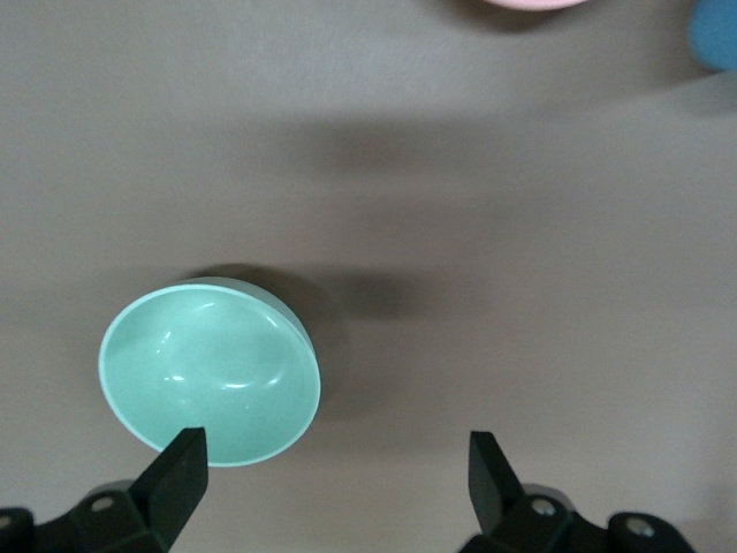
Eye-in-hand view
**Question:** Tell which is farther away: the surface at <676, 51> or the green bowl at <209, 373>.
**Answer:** That would be the green bowl at <209, 373>.

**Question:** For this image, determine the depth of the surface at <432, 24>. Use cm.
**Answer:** Maybe 24.4cm.

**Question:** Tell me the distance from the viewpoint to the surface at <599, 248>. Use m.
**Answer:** The camera is 0.297m from the surface at <599, 248>.

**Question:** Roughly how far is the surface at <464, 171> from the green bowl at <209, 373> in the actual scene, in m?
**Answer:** 0.227m

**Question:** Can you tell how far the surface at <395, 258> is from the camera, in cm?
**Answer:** Estimated at 29.8cm.

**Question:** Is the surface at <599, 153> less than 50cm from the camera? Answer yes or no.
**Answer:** yes

